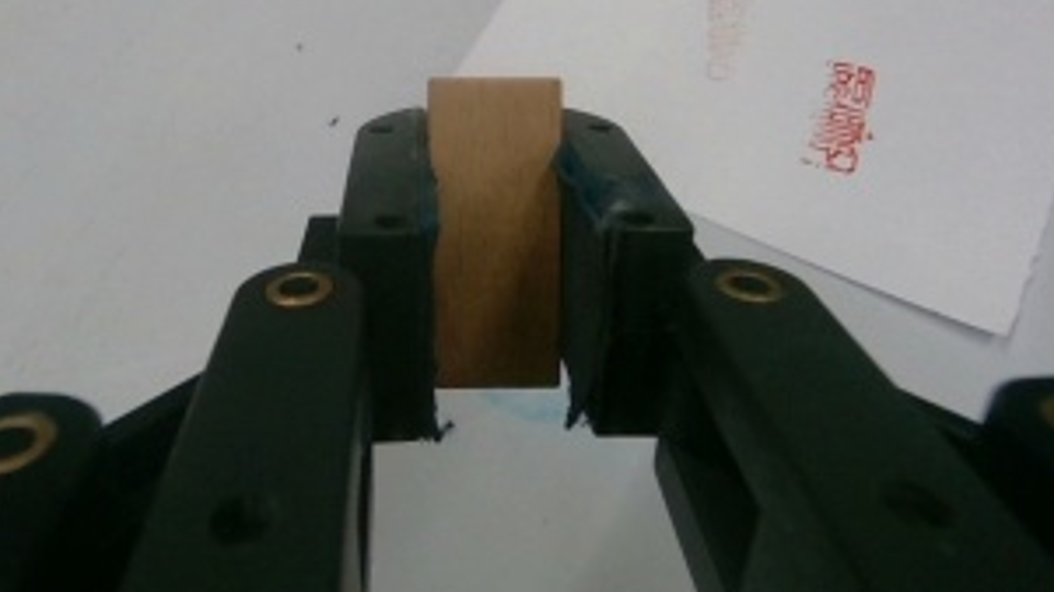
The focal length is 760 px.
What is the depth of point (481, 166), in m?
0.10
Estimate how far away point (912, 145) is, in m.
0.18
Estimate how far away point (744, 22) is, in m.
0.21
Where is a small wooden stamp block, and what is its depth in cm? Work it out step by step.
Location: (498, 225)
Edge pixels: (495, 78), (495, 387)
Size in the image = 387 − 78 = 309 px
Physical size ≈ 4.1 cm
Depth = focal length × physical size / size in the image = 760 × 4.1 / 309 = 10.1 cm
